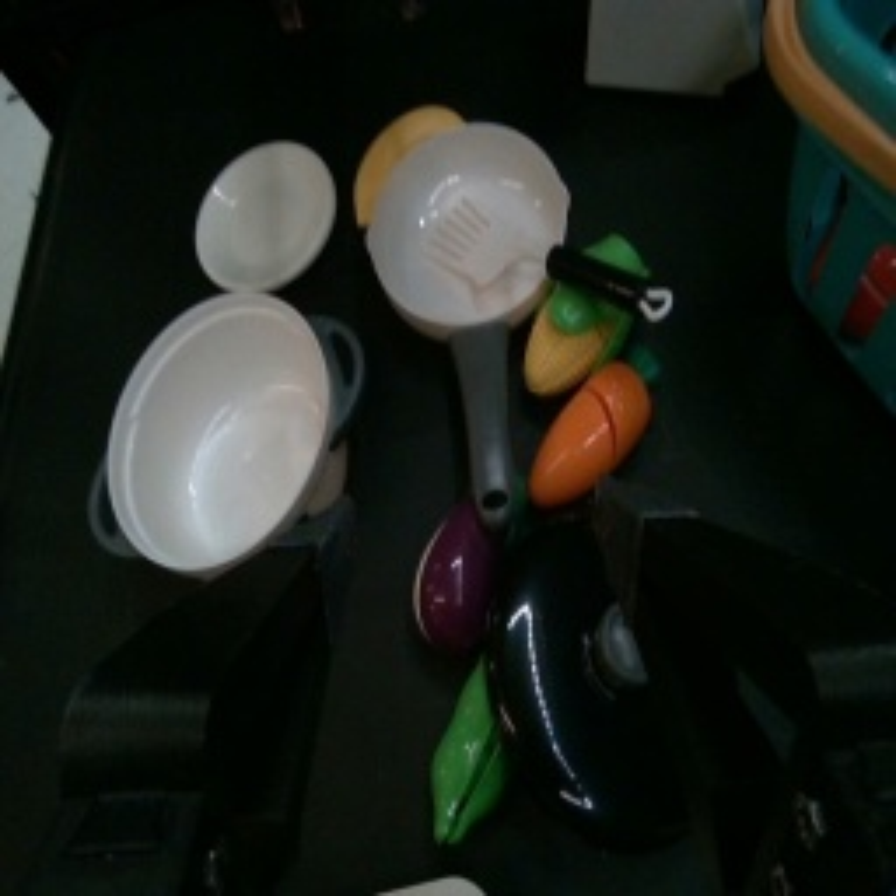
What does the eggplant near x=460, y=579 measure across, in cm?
3.8 centimeters.
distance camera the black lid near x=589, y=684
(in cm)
23.0 centimeters.
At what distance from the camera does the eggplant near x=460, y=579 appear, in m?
0.263 meters.
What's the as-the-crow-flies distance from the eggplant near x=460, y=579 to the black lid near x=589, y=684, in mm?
69 millimeters.
